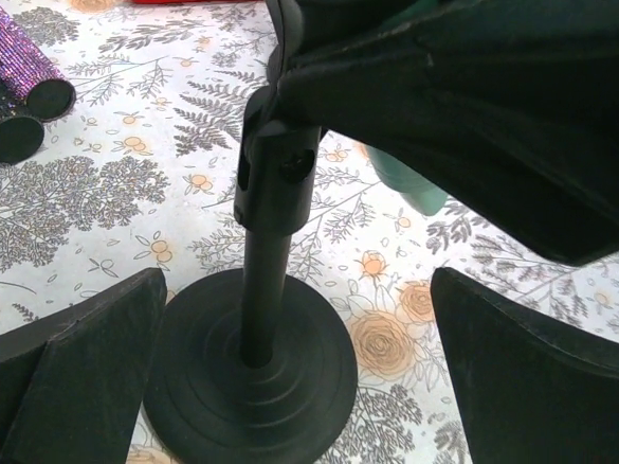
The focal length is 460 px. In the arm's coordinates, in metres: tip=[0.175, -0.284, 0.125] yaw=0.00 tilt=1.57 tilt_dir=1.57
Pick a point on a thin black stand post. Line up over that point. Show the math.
Thin black stand post: pixel (251, 395)
Where the gripper would land: (301, 271)
Offset right in the picture: about -0.006 m
Offset up in the picture: about -0.007 m
Picture right, in the arm's axes = (cos(yaw), sin(yaw)) = (cos(0.00), sin(0.00)) = (1.000, 0.000)
Picture up, in the arm's axes = (-sin(yaw), cos(yaw)) = (0.000, 1.000)
Move = offset right * picture right + offset up * picture up = -0.006 * (1.000, 0.000) + (-0.007) * (0.000, 1.000) = (-0.006, -0.007) m
Goal = tip + move = (0.175, -0.284) + (-0.006, -0.007) = (0.169, -0.291) m
Distance to move = sqrt((-0.006)^2 + (-0.007)^2) = 0.009 m
Lined up to begin with (within 0.02 m)? 0.009 < 0.02, so yes
